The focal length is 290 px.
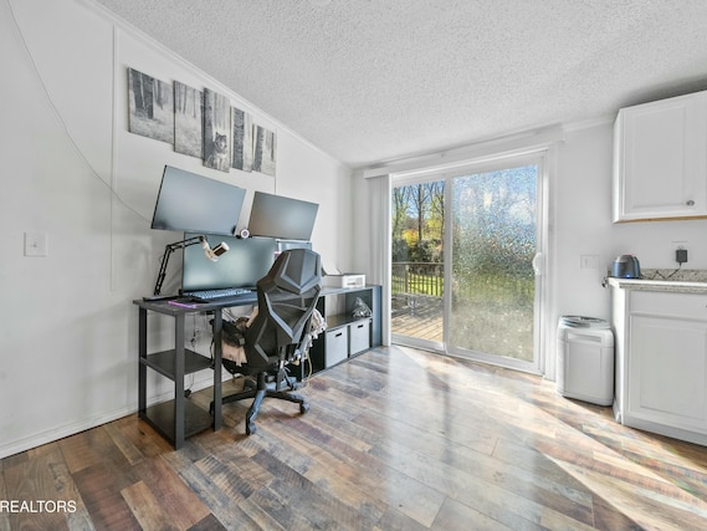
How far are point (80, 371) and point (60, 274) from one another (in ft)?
1.98

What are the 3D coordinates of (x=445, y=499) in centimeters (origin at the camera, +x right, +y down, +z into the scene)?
(42, 106, 130)

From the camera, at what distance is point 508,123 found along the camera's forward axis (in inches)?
103

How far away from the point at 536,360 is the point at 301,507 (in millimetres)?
2511

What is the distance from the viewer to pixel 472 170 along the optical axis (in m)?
3.12

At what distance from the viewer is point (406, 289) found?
3732mm

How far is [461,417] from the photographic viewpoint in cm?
199

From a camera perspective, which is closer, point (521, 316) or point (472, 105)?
point (472, 105)

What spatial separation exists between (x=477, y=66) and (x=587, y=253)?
1828 mm

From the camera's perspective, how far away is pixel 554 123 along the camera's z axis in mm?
2574

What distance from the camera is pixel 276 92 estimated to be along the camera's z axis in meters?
2.45

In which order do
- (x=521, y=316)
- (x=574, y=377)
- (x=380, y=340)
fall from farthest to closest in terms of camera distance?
(x=380, y=340), (x=521, y=316), (x=574, y=377)

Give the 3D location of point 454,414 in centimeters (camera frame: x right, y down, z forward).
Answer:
(72, 105, 202)

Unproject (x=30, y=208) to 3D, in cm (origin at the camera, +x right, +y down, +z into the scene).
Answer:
(-178, -32, 166)

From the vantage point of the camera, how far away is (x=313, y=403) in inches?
86.4

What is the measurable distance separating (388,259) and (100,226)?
2.72 metres

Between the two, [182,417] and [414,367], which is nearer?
[182,417]

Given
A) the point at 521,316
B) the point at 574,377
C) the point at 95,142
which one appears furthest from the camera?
the point at 521,316

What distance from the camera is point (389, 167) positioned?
3575 mm

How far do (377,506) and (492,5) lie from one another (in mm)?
2508

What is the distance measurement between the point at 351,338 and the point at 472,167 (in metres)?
2.29

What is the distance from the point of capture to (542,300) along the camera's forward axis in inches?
107

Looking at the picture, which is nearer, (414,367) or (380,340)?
(414,367)
